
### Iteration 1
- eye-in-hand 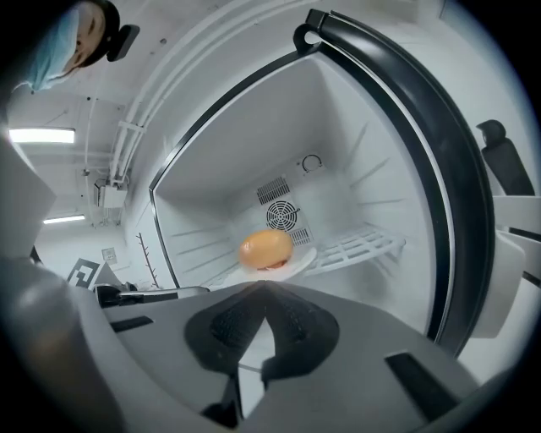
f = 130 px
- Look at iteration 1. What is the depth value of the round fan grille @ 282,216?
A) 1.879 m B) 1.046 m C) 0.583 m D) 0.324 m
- D)
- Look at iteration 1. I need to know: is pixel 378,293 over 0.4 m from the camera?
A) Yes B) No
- B)

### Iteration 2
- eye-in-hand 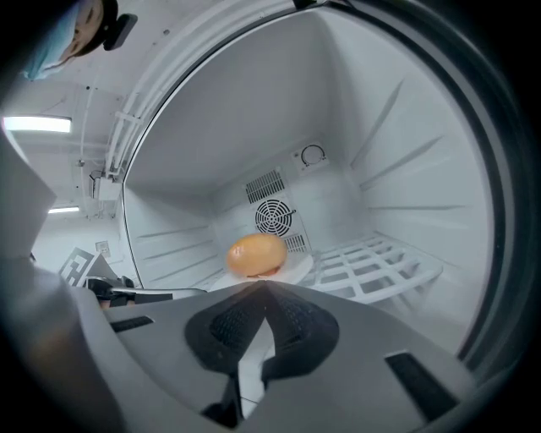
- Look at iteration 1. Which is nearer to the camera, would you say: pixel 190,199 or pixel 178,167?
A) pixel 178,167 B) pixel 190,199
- A)
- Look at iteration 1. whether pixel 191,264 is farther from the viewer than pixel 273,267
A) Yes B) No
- A)
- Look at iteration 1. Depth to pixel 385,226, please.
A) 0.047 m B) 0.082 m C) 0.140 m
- C)
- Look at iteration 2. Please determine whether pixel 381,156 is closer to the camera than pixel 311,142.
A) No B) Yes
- B)
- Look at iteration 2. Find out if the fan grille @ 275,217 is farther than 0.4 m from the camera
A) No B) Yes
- A)
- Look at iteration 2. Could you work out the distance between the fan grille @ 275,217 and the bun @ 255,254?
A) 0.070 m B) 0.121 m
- B)
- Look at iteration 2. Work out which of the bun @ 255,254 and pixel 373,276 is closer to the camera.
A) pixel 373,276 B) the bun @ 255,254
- A)
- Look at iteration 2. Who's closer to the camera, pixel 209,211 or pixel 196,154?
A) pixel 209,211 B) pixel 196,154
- B)
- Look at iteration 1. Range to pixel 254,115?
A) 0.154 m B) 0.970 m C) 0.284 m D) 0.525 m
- A)
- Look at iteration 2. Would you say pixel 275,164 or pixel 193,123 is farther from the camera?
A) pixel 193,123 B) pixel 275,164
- B)
